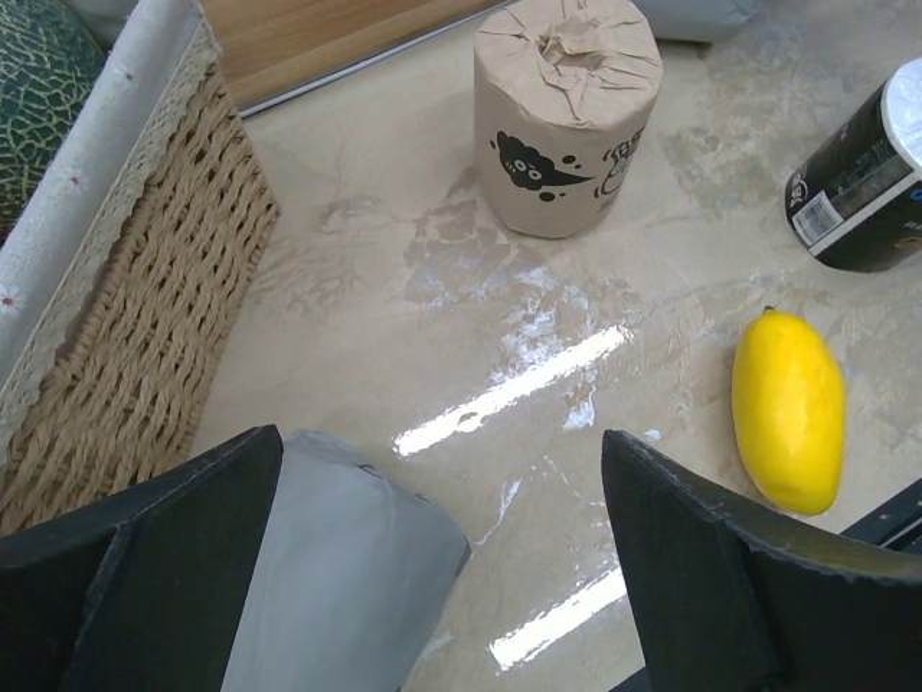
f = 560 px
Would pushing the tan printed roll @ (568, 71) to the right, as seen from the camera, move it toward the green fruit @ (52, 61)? No
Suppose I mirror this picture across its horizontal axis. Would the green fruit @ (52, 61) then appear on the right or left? Left
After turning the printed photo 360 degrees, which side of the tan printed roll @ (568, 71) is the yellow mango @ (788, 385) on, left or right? Right
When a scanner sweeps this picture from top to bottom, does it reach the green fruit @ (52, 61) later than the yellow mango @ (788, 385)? No
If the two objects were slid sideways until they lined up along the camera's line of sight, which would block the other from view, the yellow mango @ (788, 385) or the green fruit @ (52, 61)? The green fruit
